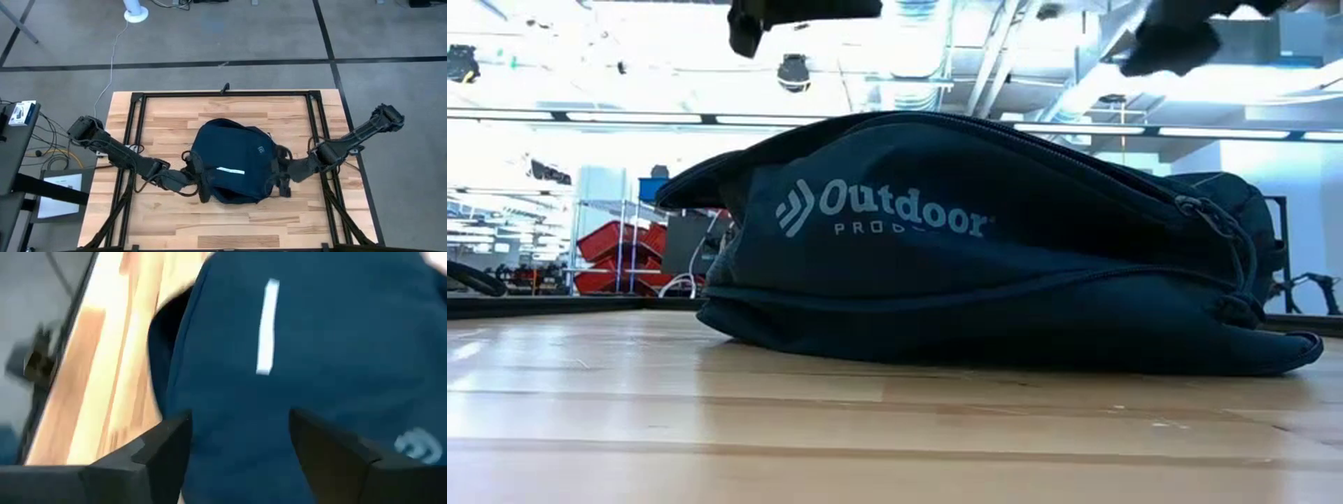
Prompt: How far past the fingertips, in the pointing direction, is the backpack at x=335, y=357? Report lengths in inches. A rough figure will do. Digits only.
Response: 4

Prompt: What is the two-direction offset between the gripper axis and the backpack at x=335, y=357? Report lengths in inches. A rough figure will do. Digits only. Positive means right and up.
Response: [4, 0]

